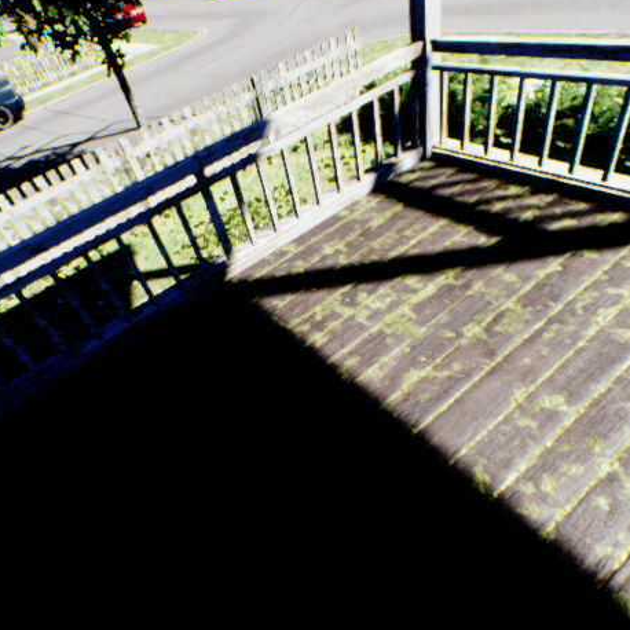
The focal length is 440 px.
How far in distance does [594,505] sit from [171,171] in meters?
3.22

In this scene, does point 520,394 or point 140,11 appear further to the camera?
point 140,11

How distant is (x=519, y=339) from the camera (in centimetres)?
288

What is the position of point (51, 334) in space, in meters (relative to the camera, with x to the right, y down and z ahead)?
(-1.99, 0.15, 3.16)

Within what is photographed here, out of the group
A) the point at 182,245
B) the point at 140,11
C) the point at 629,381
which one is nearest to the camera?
the point at 629,381

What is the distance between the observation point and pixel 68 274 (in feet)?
21.6

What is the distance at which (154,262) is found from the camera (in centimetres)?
635

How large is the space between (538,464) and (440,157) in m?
3.43

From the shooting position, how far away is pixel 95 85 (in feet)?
53.9

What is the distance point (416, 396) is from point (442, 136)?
3075mm

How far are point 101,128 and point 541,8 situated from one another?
11.6 meters

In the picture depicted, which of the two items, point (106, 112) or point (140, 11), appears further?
point (140, 11)

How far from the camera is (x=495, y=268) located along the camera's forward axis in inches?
134

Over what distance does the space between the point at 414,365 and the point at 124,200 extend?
90.6 inches

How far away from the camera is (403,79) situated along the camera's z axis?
4237 millimetres

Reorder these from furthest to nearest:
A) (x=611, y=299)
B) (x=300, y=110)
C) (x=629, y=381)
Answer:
(x=300, y=110) → (x=611, y=299) → (x=629, y=381)

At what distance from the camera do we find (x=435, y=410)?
8.53 feet

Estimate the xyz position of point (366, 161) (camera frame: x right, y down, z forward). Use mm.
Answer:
(802, -2466, 7324)

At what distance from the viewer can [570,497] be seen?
214 centimetres

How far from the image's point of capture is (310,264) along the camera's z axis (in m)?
3.87

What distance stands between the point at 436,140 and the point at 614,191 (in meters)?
1.77

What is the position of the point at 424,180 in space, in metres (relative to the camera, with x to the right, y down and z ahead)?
(1.06, -1.32, 4.53)
